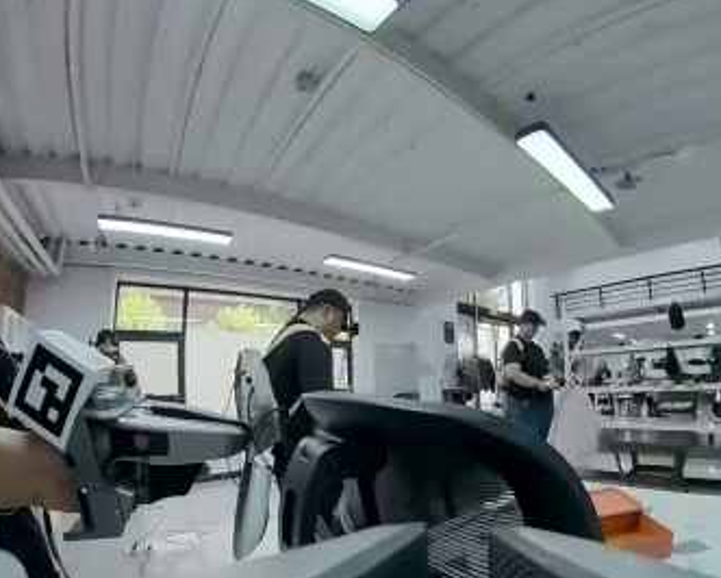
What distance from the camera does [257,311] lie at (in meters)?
5.10

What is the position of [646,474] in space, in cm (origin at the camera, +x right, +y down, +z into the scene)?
(212.8, 136.1, 157.9)

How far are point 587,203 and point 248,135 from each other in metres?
2.56

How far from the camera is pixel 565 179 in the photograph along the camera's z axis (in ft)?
6.45

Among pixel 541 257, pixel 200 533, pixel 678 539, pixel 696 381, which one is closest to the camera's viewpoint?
pixel 678 539

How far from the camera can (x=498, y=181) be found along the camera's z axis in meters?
2.74

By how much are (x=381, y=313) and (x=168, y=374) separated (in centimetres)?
324.0

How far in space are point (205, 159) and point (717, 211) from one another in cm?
477.8

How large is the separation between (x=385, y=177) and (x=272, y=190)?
1.03 m

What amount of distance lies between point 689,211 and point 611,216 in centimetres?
88.6

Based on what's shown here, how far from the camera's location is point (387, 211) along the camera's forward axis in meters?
3.49

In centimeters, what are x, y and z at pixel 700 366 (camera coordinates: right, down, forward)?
(307.6, 55.1, 190.5)

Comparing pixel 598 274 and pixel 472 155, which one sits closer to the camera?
pixel 472 155

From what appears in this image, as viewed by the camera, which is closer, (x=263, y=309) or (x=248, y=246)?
(x=248, y=246)

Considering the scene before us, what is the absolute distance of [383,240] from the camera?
152.61 inches

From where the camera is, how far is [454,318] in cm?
547.6

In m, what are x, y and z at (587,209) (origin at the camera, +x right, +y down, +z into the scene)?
(2.120, -0.888, 2.723)

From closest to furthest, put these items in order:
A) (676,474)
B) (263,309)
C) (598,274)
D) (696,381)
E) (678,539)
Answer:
1. (678,539)
2. (676,474)
3. (696,381)
4. (263,309)
5. (598,274)

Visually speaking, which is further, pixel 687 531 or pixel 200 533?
pixel 200 533

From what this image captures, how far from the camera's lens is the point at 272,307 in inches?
205.38

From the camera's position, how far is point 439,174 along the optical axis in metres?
2.79

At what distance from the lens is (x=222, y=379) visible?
15.245ft

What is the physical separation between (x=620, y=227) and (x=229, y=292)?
524.2cm
